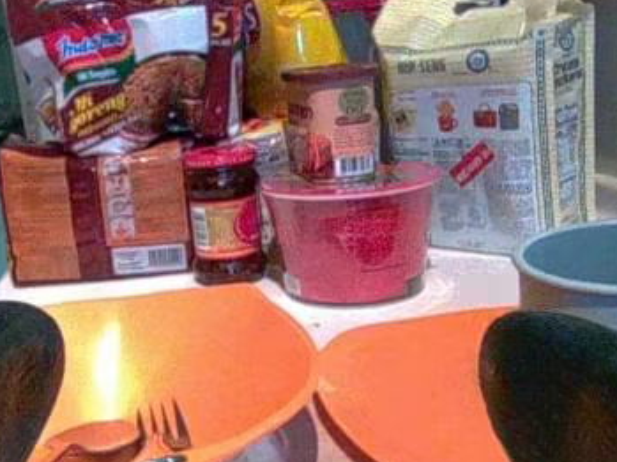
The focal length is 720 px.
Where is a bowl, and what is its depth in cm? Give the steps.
Position in the image: (352, 238)
Opposite edges: (281, 245), (428, 228)
Size in pixels = √((428 − 281)² + (245 − 228)²) = 148 px
Actual size ≈ 10.0 cm
Distance = focal length × actual size ÷ size in pixels = 720 × 10.0 ÷ 148 = 48.6 cm
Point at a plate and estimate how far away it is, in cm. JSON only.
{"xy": [372, 376], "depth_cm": 35.8}
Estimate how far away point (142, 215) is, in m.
0.600
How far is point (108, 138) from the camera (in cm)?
58.9
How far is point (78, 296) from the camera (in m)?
0.597
